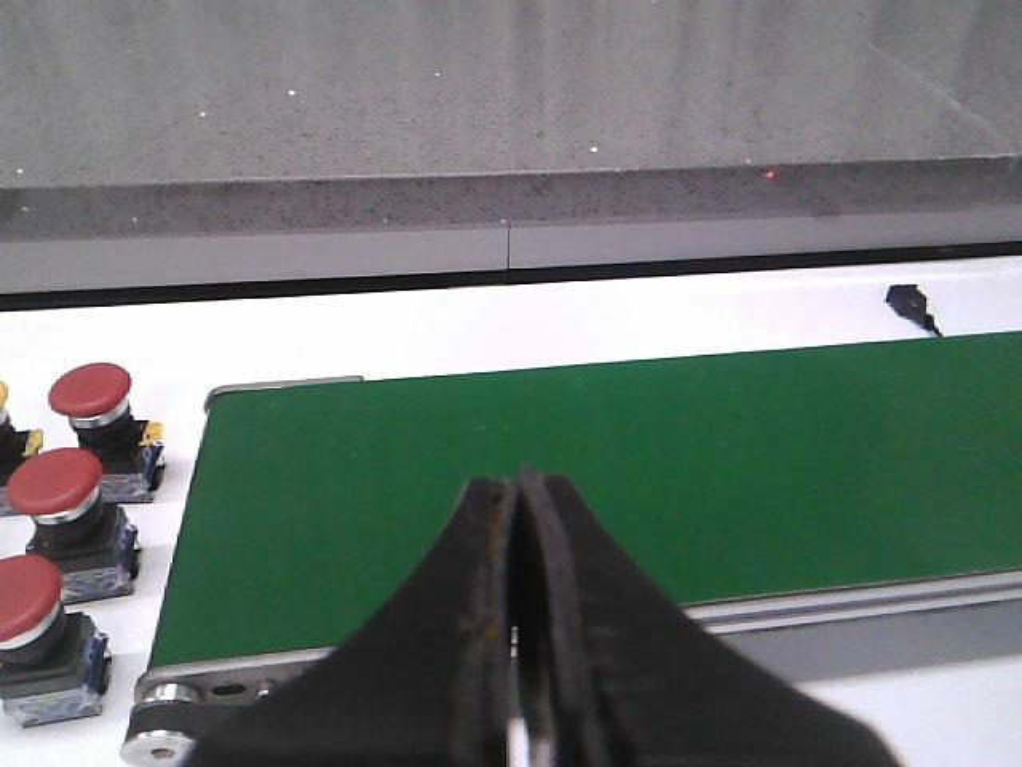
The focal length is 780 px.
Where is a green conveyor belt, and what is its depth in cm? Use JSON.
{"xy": [760, 472], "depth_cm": 36.5}
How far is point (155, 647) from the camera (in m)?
0.294
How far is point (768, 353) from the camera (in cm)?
43.2
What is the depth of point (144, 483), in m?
0.424
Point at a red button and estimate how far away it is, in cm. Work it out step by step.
Position in the image: (87, 392)
Edges: (50, 390), (128, 390)
Apparent span = 128 - 50 = 78 px
Physical span ≈ 3.7 cm
Depth = focal length * physical span / apparent span = 780 * 3.7 / 78 = 37.0 cm
